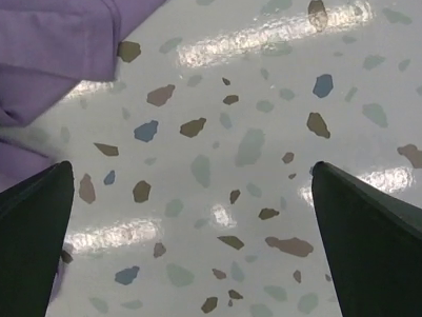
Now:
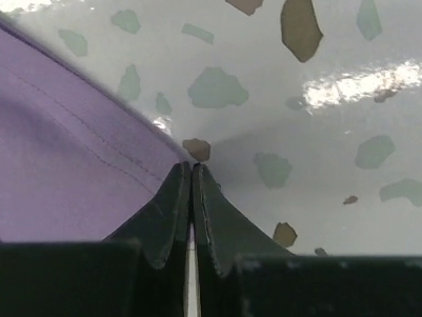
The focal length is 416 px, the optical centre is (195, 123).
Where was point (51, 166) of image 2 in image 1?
out of view
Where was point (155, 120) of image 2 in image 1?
out of view
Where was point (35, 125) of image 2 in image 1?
out of view
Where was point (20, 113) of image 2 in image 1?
out of view
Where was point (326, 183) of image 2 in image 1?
out of view
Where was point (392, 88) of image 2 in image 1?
out of view
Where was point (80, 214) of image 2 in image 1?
out of view
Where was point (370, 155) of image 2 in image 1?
out of view
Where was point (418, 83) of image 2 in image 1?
out of view
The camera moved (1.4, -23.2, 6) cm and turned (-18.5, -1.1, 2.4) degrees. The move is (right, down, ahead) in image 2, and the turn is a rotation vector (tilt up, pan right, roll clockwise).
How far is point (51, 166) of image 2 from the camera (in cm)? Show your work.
Match in image 1: out of view, so can't triangulate
Depth ≈ 15.4 cm
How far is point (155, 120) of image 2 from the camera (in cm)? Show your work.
Match in image 1: out of view, so can't triangulate
Depth ≈ 14.7 cm
